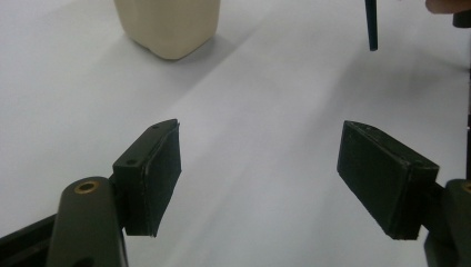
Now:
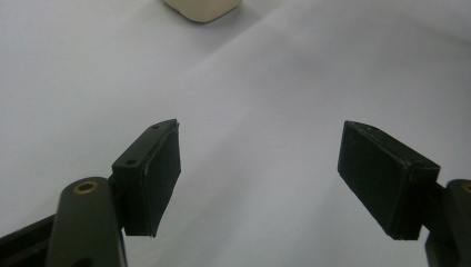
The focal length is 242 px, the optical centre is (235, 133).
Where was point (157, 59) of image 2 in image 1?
[129, 104]
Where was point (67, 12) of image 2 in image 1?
[29, 60]
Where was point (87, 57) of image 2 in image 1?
[54, 109]
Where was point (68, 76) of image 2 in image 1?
[33, 133]
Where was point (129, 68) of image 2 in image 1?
[100, 117]
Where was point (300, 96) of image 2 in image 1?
[281, 130]
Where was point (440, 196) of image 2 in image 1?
on the gripper
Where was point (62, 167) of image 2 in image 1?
hidden
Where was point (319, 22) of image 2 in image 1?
[294, 47]
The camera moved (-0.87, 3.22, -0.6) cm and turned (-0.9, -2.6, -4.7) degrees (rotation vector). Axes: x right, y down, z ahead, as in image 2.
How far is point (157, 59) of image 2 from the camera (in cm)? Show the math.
Match in image 1: (129, 104)
Lens distortion: small
Corrected for the turn = (129, 104) rotated by (0.9, 2.6, 4.7) degrees = (144, 93)
Parallax in y = 93 - 59 = 34 px
Pixels from centre = 93 - 133 = -40 px
Depth = (focal length * move down - pixels from centre * move ahead) / parallax = (242 * 3.22 - (-40) * (-0.6)) / 34 = (779.24 - 24) / 34 = 755.24 / 34 = 22.2 cm
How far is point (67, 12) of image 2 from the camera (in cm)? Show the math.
Match in image 1: (29, 60)
Lens distortion: small
Corrected for the turn = (29, 60) rotated by (0.9, 2.6, 4.7) degrees = (53, 43)
Parallax in y = 43 - 12 = 31 px
Pixels from centre = 43 - 133 = -90 px
Depth = (focal length * move down - pixels from centre * move ahead) / parallax = (242 * 3.22 - (-90) * (-0.6)) / 31 = (779.24 - 54) / 31 = 725.24 / 31 = 23.4 cm
